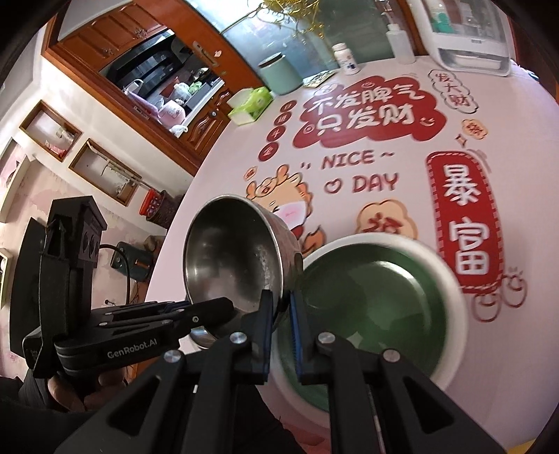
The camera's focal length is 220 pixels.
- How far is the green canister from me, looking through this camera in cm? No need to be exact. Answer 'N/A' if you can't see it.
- 53 cm
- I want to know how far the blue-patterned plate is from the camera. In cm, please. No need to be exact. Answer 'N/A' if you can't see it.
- N/A
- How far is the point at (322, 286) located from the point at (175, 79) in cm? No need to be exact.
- 197 cm
